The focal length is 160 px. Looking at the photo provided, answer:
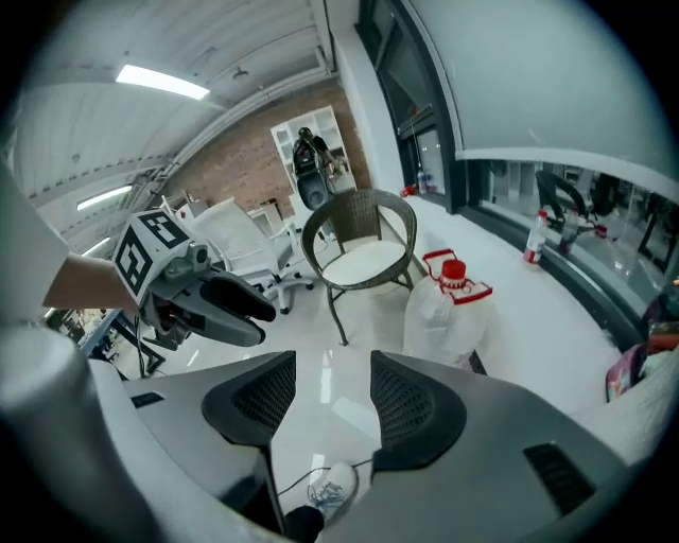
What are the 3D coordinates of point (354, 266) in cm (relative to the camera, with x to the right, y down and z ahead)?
(7.6, -2.5, 71.6)

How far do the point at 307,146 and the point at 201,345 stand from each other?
228.1 cm

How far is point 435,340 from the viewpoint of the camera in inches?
15.47

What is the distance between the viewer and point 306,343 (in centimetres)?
92.5

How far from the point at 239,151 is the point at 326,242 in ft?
8.023

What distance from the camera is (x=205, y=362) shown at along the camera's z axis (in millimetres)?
961

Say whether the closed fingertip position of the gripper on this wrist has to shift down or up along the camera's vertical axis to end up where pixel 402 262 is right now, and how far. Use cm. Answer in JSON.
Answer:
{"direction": "up", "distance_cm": 9.3}

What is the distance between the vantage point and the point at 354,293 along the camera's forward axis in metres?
1.175

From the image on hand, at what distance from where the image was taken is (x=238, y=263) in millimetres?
1045

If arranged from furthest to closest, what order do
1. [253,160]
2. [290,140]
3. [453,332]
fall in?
[253,160] > [290,140] > [453,332]

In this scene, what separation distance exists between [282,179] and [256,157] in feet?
2.158

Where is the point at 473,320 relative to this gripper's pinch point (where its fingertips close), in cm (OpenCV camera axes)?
(35.3, 7.1, 22.2)

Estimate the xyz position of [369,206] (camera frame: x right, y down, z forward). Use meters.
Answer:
(0.173, -0.360, 0.827)

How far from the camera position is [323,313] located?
1.103m

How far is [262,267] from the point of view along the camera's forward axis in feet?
3.217

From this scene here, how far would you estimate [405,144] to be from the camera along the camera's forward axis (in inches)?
53.55

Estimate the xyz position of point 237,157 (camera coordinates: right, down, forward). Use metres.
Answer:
(-1.871, -2.134, 2.310)

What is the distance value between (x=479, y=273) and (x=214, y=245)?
1.494 metres

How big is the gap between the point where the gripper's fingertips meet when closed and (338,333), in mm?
871

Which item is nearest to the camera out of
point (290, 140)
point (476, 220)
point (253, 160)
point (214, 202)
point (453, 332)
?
point (453, 332)

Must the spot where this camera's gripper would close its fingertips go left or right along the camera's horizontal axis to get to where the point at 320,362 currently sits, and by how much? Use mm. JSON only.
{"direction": "left", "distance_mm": 84}

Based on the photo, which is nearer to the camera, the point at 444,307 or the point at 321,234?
the point at 444,307

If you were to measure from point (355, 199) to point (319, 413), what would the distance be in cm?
107.3

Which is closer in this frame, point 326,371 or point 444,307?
point 444,307

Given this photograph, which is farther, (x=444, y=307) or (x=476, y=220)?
(x=476, y=220)

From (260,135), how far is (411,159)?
8.289ft

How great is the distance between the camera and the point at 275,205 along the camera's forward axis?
2826 millimetres
